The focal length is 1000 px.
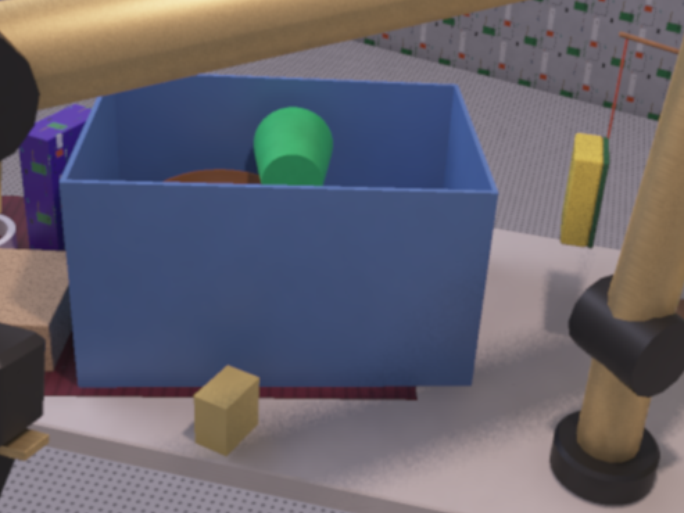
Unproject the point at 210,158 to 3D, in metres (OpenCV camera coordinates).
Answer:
(-0.149, -0.111, 1.143)

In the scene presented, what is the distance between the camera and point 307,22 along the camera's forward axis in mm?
531

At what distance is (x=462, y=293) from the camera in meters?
0.946

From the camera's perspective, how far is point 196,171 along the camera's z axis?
110.5 cm

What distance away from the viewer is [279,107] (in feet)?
3.651

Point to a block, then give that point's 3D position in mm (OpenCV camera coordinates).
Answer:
(226, 411), at (-99, 133, 886)

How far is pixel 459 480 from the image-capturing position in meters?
0.896

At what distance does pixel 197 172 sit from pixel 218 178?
0.077 feet

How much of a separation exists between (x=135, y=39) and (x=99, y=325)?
0.494 m

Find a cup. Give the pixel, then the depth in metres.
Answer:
[293, 149], 1.000 metres

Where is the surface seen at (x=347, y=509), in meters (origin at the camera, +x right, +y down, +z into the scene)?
(0.006, 0.221, 0.895)

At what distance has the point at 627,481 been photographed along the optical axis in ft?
2.811

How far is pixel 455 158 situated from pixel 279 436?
361 mm

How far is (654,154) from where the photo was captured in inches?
29.53

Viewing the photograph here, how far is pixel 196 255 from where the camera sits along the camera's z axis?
91.1 centimetres
